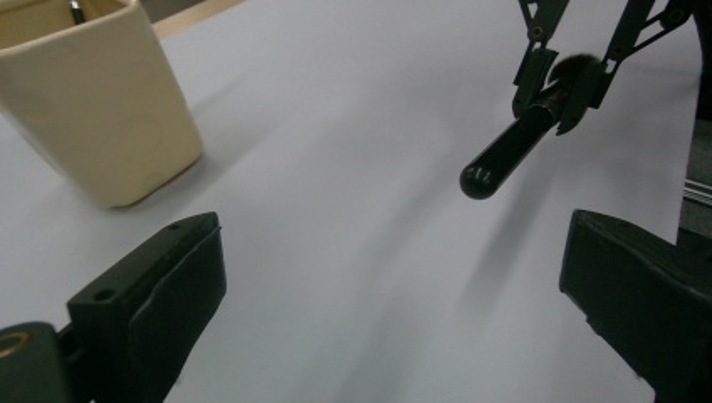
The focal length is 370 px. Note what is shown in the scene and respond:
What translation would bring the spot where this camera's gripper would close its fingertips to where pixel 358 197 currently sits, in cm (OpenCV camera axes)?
(-0.8, -1.0, 12.8)

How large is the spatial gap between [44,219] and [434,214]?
0.837ft

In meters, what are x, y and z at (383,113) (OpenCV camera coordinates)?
(0.022, -0.073, 0.303)

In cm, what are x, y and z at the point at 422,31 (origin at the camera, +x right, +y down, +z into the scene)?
(7.3, -18.9, 40.1)

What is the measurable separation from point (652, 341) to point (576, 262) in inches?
0.89

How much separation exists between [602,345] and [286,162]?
21.7cm

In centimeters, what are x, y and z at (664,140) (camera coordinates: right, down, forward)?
(22.8, -4.6, 26.8)

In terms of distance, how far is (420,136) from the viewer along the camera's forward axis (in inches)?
11.05

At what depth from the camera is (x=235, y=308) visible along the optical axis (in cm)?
19.3

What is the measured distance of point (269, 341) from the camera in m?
0.181

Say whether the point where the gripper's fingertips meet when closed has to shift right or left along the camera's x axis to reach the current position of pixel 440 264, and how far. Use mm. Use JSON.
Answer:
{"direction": "right", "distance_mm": 38}

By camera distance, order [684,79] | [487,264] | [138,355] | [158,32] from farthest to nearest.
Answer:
1. [158,32]
2. [684,79]
3. [487,264]
4. [138,355]

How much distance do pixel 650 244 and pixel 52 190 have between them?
0.330 metres

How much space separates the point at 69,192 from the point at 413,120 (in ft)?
0.848

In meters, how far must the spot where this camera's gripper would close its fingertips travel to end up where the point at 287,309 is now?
0.103

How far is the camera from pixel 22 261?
0.714ft

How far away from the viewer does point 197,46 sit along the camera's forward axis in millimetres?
395

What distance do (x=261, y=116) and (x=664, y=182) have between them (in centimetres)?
29.8

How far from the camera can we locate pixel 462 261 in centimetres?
20.7

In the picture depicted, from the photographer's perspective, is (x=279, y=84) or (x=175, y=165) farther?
(x=279, y=84)

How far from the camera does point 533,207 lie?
0.231m

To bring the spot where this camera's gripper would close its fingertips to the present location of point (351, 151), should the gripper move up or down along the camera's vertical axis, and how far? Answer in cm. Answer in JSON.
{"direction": "up", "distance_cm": 4.4}

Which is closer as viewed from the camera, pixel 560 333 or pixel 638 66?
pixel 560 333

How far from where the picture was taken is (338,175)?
25.6 cm

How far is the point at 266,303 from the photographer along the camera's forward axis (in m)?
0.194

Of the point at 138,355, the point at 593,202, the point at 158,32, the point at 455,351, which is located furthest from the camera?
the point at 158,32

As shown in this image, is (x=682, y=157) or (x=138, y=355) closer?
(x=138, y=355)
